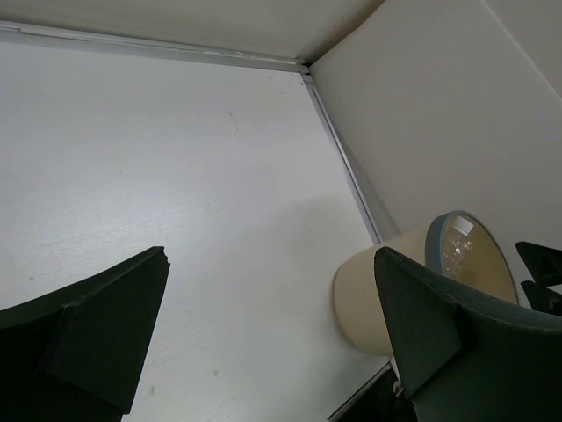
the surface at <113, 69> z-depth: 0.558 meters.
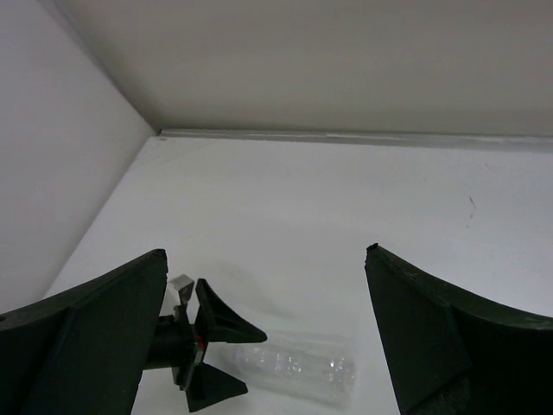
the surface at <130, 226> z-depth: 0.811 meters.
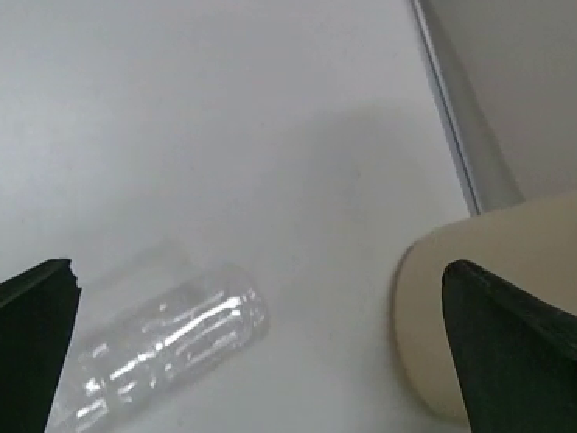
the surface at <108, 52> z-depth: 0.441 meters.
